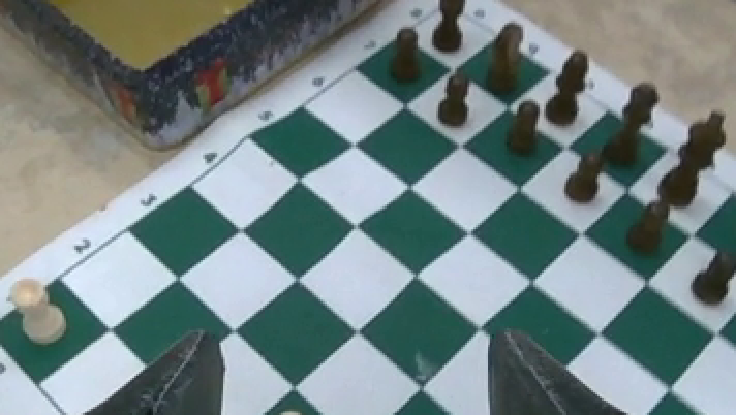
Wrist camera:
For this image, determine the depth of the spot at pixel (714, 356). Answer in cm. Return JSON. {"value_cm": 38.3}
How far away from the viewer does the spot at pixel (131, 36) sit in cm? Return JSON. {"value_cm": 47.9}
i need the depth for the spot at pixel (666, 407)
Answer in cm. Return JSON. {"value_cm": 36.7}
Please determine how far apart the spot at pixel (675, 228) and the spot at pixel (666, 407) are. Answer in cm. Return JSON. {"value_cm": 9.4}
How far off is the spot at pixel (675, 228) from whoever took this picture in cm? Return JSON. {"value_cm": 42.3}
how far is it the spot at pixel (344, 236) to the spot at pixel (131, 36)
Answer in cm. Return JSON. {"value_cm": 16.8}
The spot at pixel (232, 110) to the spot at pixel (714, 356), how far in cm? Return JSON. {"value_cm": 25.3}
